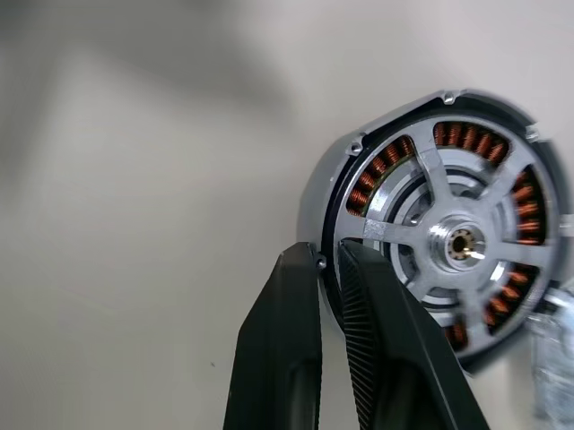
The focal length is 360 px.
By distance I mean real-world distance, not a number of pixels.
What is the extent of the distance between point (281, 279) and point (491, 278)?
71mm

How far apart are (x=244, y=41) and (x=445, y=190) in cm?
9.8

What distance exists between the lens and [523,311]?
0.357 ft

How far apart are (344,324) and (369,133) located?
0.179ft

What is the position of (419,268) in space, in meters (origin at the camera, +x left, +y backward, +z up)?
(-0.038, -0.100, -0.015)

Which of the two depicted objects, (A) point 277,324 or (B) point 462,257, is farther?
(B) point 462,257

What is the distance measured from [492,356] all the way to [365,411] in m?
0.064

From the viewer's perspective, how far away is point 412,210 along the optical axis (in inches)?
4.04

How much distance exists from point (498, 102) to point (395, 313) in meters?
0.083

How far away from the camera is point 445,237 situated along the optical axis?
0.099 m

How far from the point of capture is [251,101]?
13.9cm

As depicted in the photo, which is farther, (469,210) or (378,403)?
(469,210)

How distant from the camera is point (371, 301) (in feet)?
0.220

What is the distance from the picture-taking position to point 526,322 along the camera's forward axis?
11.0cm

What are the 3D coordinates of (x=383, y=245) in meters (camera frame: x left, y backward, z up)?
(-0.029, -0.102, -0.009)

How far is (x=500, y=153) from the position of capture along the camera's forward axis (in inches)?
4.19

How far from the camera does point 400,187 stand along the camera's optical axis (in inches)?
4.01

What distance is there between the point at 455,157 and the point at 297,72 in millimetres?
74

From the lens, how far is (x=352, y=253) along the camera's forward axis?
0.270 feet

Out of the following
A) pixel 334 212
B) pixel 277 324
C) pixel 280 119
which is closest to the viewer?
pixel 277 324

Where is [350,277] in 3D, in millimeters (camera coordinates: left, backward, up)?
(-15, -81, -14)

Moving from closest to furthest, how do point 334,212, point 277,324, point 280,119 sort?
point 277,324 → point 334,212 → point 280,119
